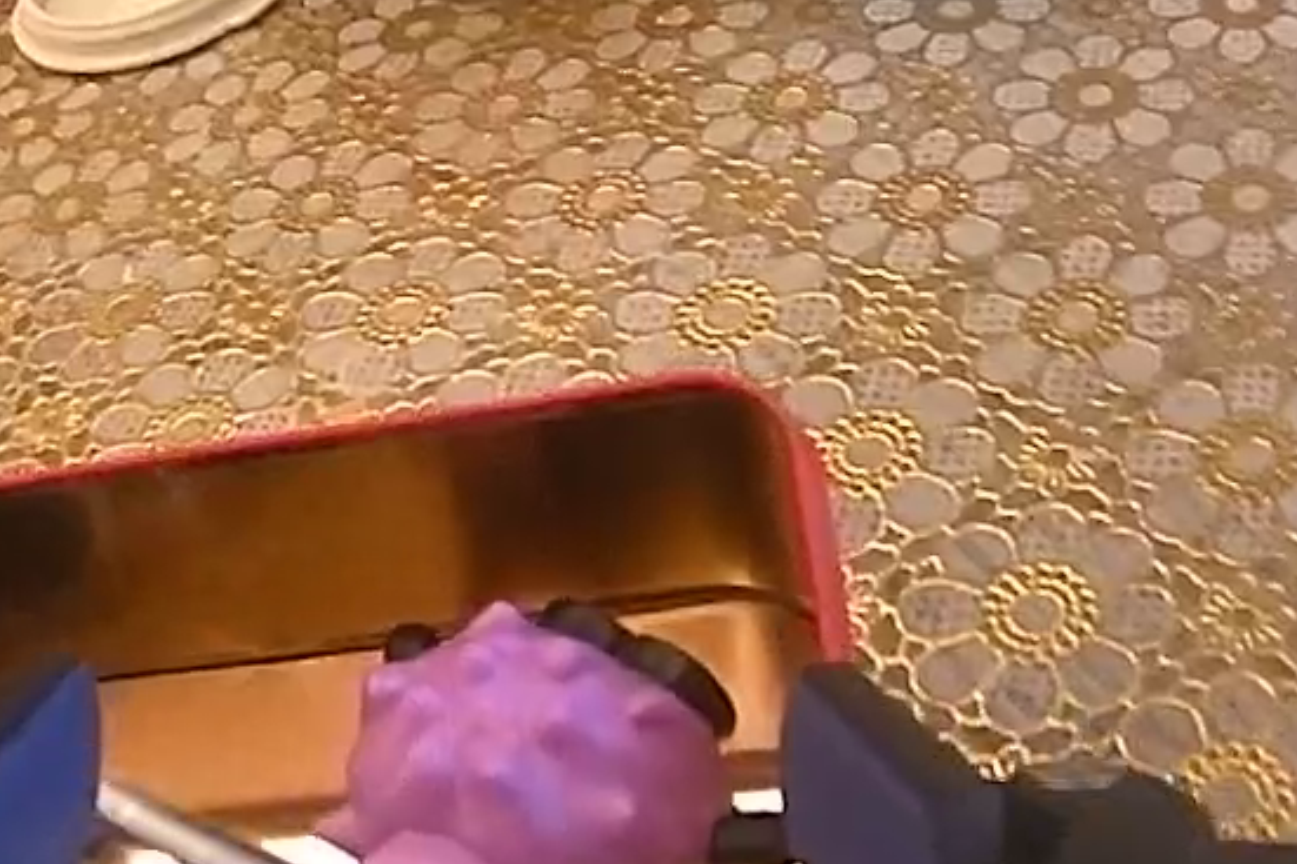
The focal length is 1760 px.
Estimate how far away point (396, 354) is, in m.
0.35
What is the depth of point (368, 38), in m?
0.44
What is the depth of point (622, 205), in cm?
37.0
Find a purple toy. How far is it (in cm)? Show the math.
Location: (519, 773)
Endpoints: (344, 844), (678, 697)
Span in pixels = sqrt((678 - 344)**2 + (844 - 697)**2) = 365 px
Actual span ~ 4.7 cm
Depth = focal length * actual span / span in pixels = 1760 * 4.7 / 365 = 22.7 cm
